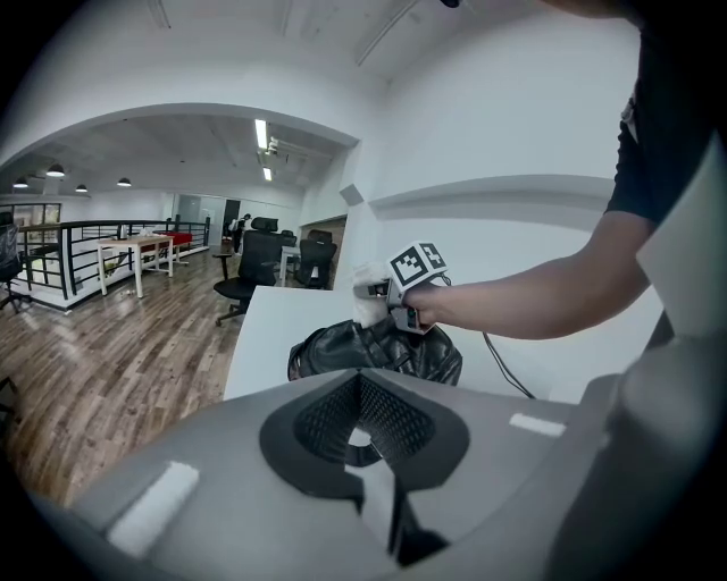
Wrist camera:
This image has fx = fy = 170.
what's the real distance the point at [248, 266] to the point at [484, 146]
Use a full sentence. The point at [248, 266] and the point at [484, 146] sit about 2.20 m from each other.
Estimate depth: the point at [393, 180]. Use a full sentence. The picture puts the point at [393, 180] at a depth of 1.22 m.
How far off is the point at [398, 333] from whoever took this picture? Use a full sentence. Along the camera's viewing axis, the point at [398, 333] is 0.37 m out.
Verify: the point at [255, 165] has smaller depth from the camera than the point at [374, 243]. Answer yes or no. no
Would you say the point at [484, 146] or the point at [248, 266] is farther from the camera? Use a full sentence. Of the pair the point at [484, 146] and the point at [248, 266], the one farther out is the point at [248, 266].
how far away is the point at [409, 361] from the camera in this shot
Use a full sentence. The picture puts the point at [409, 361] at a depth of 0.32 m.
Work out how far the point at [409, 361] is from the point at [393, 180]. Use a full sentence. A straight line from the point at [409, 361] to the point at [393, 180] would be 1.36 m long.
